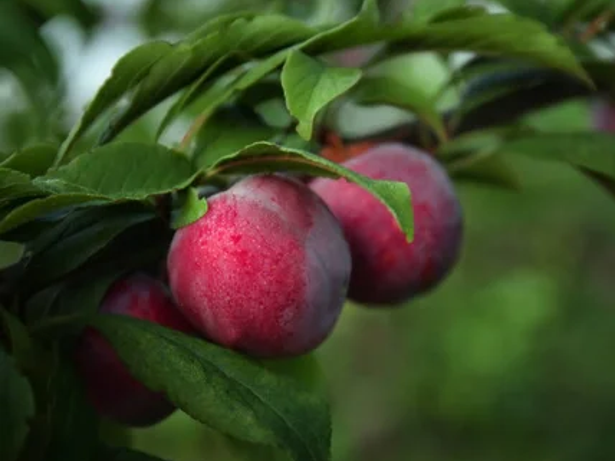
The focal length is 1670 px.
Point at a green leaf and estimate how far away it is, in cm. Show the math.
Location: (230, 389)
Endpoints: (89, 320), (328, 435)
Size in pixels = √((328 - 89)² + (435 - 320)²) = 265 px
Physical size ≈ 7.1 cm
Distance = focal length · physical size / size in pixels = 1670 · 7.1 / 265 = 44.7 cm
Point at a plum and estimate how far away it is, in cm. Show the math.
Location: (262, 269)
Endpoints: (252, 175), (273, 356)
Size in pixels = √((273 - 252)² + (356 - 175)²) = 182 px
Physical size ≈ 5.1 cm
Distance = focal length · physical size / size in pixels = 1670 · 5.1 / 182 = 46.8 cm
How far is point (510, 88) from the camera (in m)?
0.577
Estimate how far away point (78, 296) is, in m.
0.475
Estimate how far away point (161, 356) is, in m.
0.450
